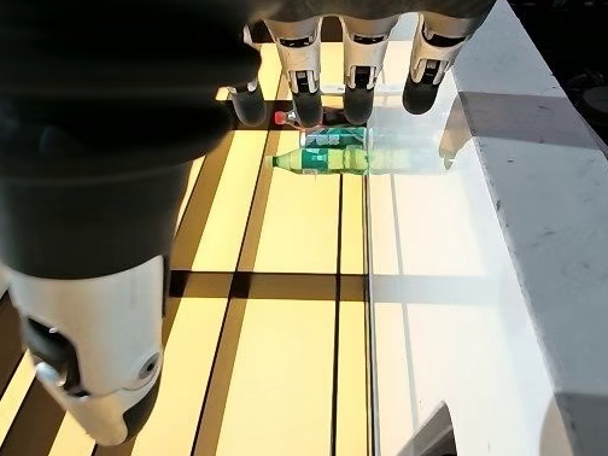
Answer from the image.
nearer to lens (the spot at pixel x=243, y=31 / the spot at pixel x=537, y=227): The spot at pixel x=243, y=31
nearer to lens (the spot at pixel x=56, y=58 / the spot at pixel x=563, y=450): The spot at pixel x=56, y=58
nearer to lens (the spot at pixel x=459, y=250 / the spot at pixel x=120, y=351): The spot at pixel x=120, y=351
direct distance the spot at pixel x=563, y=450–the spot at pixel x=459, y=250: 8.1cm
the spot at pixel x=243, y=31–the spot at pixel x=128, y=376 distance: 7.2cm
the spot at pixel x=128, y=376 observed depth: 8.1cm
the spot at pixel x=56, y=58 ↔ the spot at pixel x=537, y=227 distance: 11.9cm
